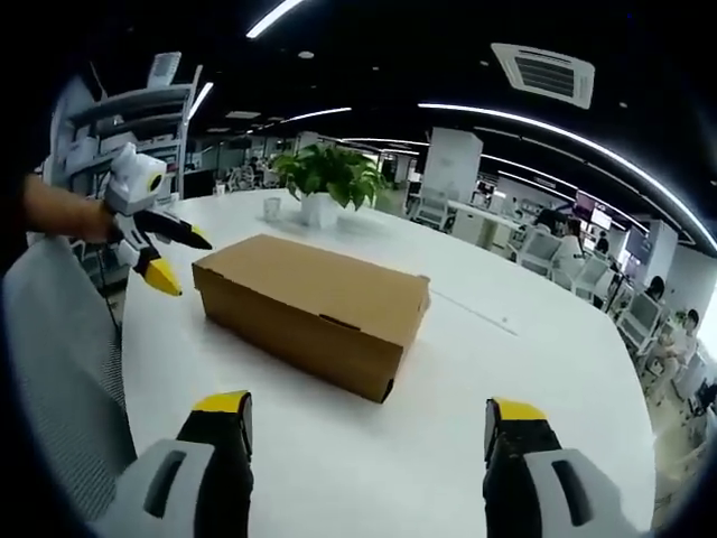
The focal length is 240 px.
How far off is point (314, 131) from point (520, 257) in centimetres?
608.0

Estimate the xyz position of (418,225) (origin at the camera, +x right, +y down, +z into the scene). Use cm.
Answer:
(24.4, -30.8, 112.0)

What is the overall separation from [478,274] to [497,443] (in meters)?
0.667

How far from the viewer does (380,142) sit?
537.4cm

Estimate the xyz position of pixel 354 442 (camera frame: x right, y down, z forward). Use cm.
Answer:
(-1.3, 14.5, 19.0)

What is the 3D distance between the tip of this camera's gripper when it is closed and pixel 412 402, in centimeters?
14.1

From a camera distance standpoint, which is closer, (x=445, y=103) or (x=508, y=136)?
(x=445, y=103)

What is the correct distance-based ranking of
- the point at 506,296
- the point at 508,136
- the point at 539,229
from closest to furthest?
the point at 506,296 < the point at 539,229 < the point at 508,136

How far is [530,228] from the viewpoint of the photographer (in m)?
2.025

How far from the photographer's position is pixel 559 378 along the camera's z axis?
11.34 inches

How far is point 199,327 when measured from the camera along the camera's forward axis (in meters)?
0.276

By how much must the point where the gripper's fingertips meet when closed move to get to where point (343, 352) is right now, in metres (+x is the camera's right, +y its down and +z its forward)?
(-0.035, 0.005, 0.090)

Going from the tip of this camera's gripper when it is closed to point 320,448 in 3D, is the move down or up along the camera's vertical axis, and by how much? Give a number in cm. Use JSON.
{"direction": "down", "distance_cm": 9.1}

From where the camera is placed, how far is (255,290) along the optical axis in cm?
22.8

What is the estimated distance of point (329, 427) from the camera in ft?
0.657

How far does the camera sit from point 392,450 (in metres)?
0.187

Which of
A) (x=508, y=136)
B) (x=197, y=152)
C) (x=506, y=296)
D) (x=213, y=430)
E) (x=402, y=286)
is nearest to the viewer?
(x=213, y=430)

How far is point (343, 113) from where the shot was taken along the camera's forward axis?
472.3cm

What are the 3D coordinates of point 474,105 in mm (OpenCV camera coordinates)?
(1838, -3181, 2906)

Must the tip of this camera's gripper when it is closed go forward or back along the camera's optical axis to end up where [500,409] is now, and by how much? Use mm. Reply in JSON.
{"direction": "back", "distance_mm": 45}

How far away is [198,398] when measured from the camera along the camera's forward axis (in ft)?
0.605

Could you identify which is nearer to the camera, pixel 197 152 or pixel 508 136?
pixel 508 136

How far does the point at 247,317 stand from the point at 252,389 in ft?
0.281

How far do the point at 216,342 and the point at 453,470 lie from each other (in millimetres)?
315

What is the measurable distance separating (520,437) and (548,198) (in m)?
6.934

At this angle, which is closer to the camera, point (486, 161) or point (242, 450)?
point (242, 450)

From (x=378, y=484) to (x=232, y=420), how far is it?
0.153 metres
